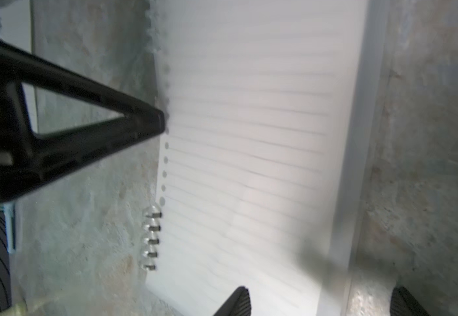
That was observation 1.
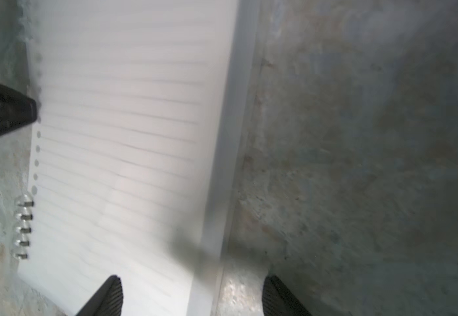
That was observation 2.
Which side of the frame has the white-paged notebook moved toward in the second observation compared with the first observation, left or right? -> left
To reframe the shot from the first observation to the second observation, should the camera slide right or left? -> right
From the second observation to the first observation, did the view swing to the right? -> no
